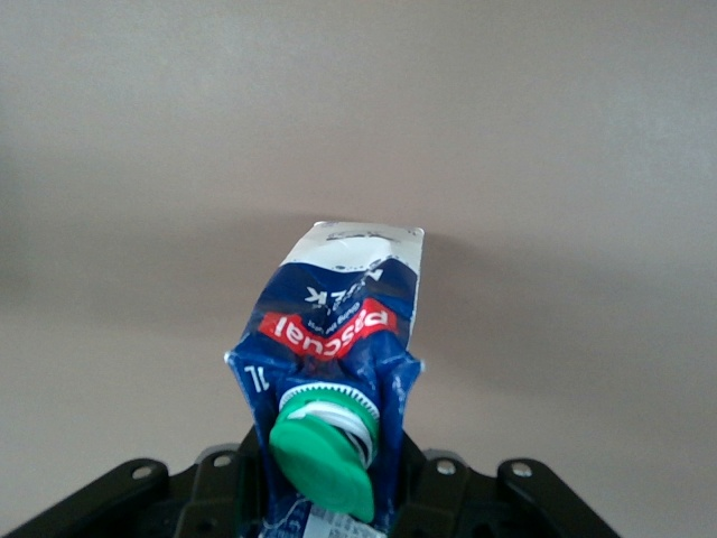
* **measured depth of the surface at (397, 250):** 20.5 cm.
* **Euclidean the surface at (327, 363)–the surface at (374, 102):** 25.5 cm.
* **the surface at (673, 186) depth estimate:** 33.6 cm.
